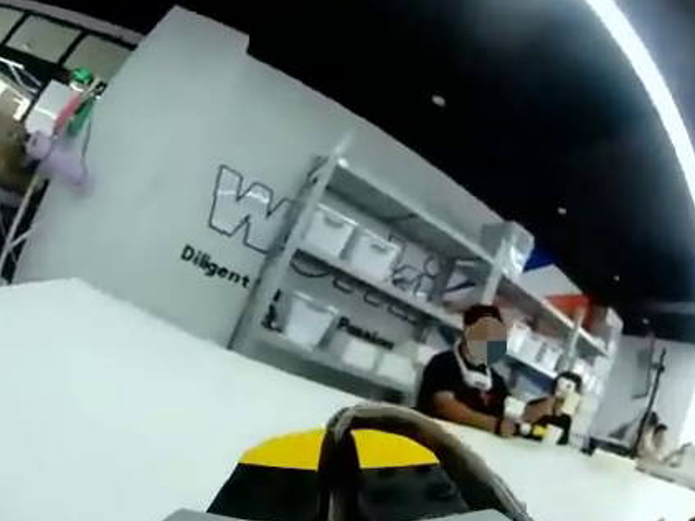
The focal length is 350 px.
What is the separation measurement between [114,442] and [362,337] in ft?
8.702

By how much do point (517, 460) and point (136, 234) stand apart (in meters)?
2.438

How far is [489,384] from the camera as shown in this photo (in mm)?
1554

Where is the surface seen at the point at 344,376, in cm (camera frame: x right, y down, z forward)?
(-2.2, 90.1, 261.6)

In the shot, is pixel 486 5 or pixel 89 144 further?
pixel 89 144

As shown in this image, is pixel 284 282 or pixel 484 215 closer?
pixel 284 282

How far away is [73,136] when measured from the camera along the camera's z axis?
4.899 feet

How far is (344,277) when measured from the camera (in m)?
2.743

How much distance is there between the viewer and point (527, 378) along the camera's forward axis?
355.5cm

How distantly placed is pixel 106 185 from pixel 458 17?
2.455 meters

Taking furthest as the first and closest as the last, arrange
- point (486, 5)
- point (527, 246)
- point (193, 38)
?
point (527, 246) > point (193, 38) > point (486, 5)

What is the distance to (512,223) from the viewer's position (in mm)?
2737

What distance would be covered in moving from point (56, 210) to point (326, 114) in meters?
2.189

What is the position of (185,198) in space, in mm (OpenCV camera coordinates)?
(-1133, -445, 2256)

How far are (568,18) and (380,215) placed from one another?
6.480 ft

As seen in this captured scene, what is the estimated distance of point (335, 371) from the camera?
2.591 meters

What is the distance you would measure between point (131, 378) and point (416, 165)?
3.022 meters

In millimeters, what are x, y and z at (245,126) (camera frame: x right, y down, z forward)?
(-764, -1023, 2434)

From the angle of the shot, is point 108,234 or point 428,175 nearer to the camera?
point 108,234

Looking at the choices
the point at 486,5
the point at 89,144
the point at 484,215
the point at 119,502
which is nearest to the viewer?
the point at 119,502

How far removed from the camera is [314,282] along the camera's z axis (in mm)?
2650

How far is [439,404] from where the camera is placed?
1.342 metres

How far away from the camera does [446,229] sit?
7.941 feet
